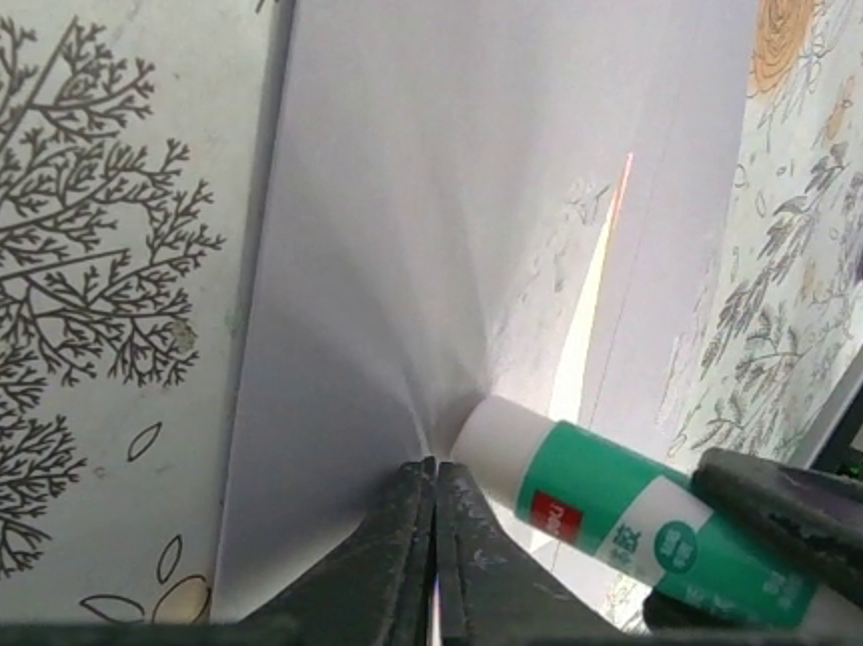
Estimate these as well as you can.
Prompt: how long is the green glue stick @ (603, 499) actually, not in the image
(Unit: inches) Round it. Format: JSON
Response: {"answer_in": 3}

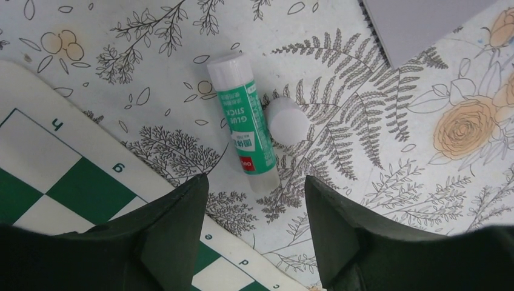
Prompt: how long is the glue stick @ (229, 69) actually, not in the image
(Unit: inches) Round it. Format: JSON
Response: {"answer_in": 3}

